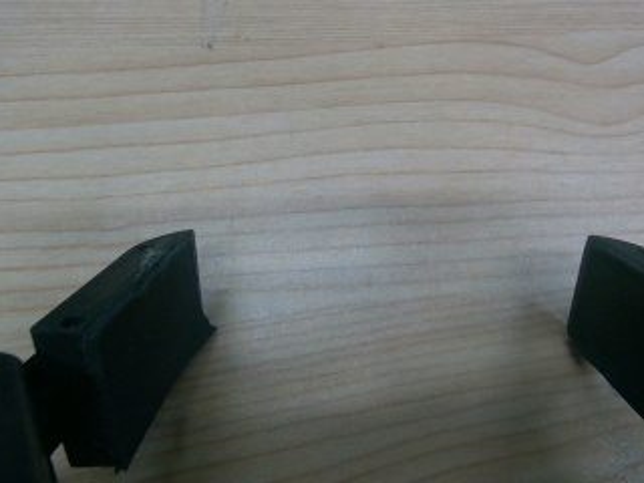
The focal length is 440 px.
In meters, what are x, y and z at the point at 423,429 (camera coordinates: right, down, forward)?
(0.022, 0.040, 0.092)

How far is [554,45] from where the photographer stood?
13.9 cm

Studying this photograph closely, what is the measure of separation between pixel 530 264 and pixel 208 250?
0.269ft

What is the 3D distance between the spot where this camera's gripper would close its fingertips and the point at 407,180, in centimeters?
2.7

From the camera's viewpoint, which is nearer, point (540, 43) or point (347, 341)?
point (347, 341)

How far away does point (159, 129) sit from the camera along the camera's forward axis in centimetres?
13.1

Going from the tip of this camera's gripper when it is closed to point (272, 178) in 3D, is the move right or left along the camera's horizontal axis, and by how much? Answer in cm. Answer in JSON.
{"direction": "left", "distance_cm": 2.9}

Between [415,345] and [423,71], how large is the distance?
87 millimetres

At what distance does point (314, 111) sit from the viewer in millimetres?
132

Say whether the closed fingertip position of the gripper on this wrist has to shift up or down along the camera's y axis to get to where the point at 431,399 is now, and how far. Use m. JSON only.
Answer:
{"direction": "down", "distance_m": 0.027}

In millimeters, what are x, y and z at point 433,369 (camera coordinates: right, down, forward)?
(25, 29, 98)

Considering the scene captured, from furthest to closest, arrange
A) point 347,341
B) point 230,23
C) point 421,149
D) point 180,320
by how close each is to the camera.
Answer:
point 230,23 → point 421,149 → point 347,341 → point 180,320

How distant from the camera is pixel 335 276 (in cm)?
10.9

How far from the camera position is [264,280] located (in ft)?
0.359

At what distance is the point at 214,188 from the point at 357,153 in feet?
0.134

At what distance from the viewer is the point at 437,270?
4.25 inches

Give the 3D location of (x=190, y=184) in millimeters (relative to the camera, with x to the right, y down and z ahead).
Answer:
(-36, -16, 122)

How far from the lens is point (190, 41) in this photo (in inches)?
5.77

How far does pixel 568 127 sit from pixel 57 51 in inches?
6.44

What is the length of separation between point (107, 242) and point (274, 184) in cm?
4.6

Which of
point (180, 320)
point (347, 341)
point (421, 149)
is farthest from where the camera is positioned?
point (421, 149)

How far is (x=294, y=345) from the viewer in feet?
0.334

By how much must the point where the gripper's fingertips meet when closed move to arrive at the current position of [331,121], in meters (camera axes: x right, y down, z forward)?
(-0.013, -0.043, 0.017)

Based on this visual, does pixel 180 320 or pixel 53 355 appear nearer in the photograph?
pixel 53 355

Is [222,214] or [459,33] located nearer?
[222,214]

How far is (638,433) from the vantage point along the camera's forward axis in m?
0.089
